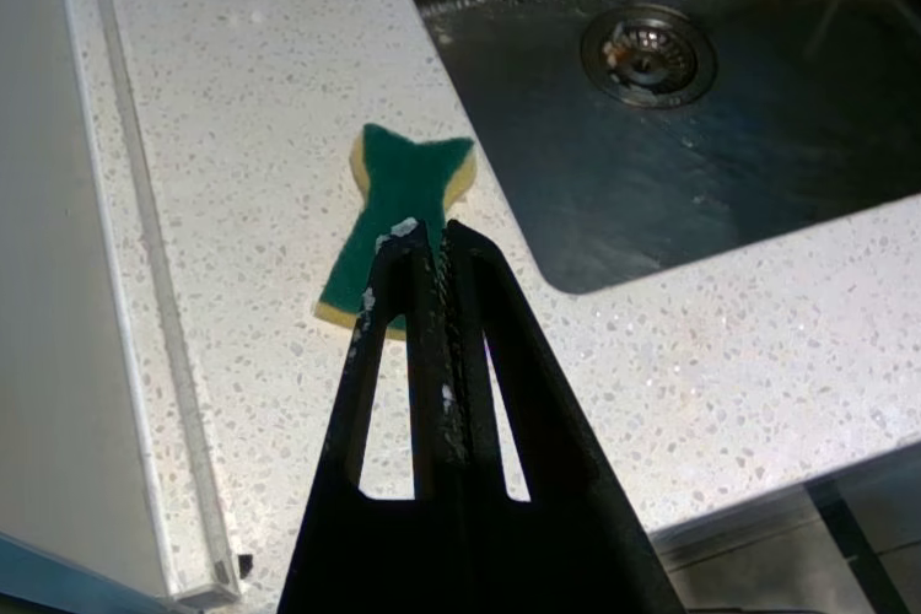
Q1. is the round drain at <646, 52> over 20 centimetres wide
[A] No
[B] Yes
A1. [A] No

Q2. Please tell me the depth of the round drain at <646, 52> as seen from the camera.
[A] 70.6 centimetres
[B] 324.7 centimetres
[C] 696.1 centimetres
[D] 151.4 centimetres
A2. [A] 70.6 centimetres

